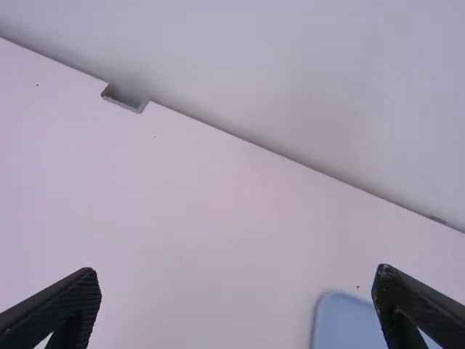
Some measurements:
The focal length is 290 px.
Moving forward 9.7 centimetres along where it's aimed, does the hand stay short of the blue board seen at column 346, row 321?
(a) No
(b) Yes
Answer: (b) Yes
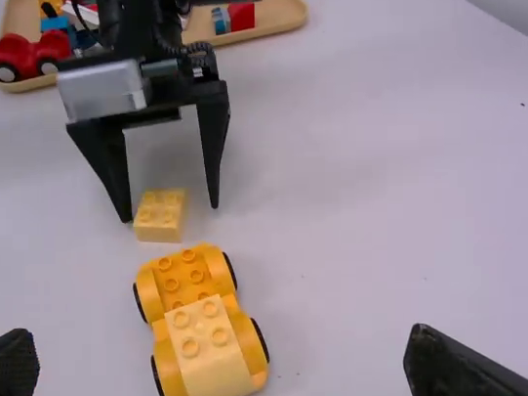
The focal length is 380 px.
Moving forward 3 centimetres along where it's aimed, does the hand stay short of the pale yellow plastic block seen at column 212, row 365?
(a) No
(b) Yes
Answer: (b) Yes
